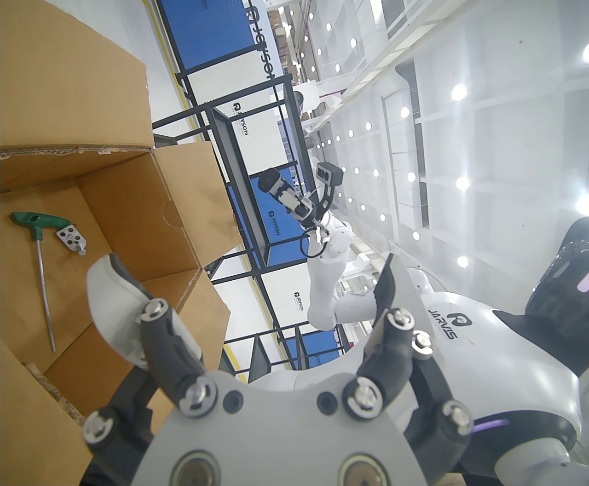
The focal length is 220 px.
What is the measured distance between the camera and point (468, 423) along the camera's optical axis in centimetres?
5.8

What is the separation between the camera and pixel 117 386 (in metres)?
0.208

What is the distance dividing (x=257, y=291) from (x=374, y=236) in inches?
176.09

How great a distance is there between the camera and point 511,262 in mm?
3713

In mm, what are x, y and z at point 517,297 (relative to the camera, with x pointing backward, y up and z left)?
(-3719, -913, -4305)

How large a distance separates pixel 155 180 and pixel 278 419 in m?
0.413

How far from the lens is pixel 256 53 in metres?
2.475

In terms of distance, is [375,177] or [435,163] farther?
[375,177]

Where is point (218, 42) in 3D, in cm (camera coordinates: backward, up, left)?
(-239.7, 234.5, 72.5)

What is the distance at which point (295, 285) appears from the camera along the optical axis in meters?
3.424

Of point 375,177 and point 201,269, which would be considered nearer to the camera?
point 201,269

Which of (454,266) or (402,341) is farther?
(454,266)

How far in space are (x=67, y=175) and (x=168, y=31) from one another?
3.219 metres

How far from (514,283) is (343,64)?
5847 millimetres

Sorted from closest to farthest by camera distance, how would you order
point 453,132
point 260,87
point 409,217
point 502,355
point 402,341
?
point 402,341 < point 502,355 < point 260,87 < point 453,132 < point 409,217

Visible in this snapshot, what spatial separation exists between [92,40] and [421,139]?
18.895 feet

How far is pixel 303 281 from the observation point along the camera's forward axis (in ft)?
11.167

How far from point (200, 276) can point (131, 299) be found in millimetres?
331

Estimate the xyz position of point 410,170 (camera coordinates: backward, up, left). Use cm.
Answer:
(-494.0, 173.6, -295.3)

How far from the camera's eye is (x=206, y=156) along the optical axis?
0.439 m

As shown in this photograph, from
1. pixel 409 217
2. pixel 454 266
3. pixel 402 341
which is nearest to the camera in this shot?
pixel 402 341

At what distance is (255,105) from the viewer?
2665mm

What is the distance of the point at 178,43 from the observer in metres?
2.372
